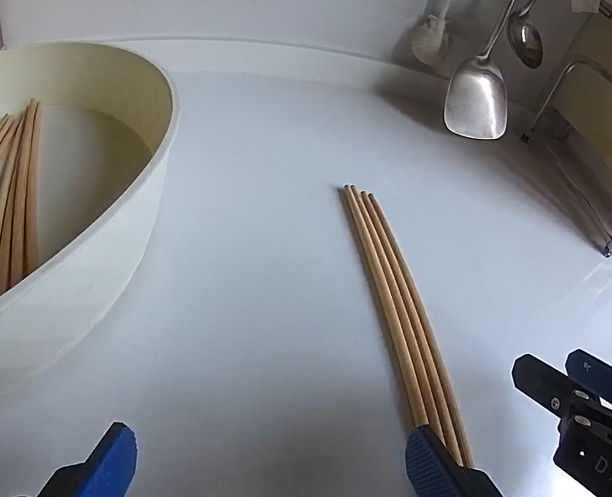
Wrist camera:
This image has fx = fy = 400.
What's the depth to the white counter at (258, 290), in centimetres? (Use "skip" if it's out of view.)
23 centimeters
How far from the camera would you say the ladle at (527, 41) is, in centimetres? (Use "skip" if it's out of view.)
36 centimeters
Point to the white oval basin. (Use "skip" if it's out of view.)
(115, 277)
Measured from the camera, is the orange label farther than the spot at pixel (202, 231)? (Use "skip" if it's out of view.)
skip
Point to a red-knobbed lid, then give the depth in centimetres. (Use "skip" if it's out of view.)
skip
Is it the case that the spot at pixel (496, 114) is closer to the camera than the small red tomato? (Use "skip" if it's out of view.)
skip
Give the pixel coordinates of a steel spatula. (Use "skip" if it's out of view.)
(476, 99)
